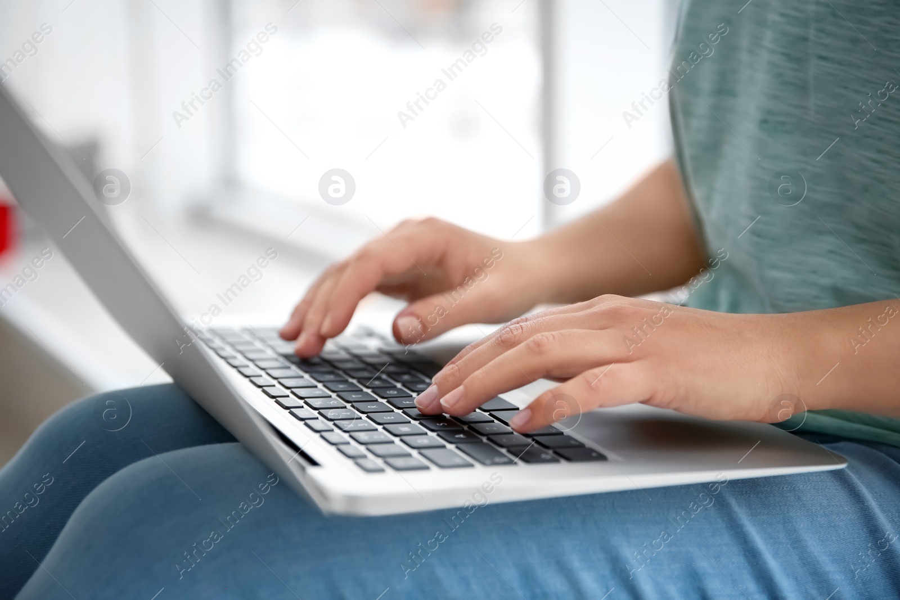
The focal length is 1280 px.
Input: Depth estimate for the laptop keyboard, please. Reply in plain English.
Output: Somewhere near 64.7cm.
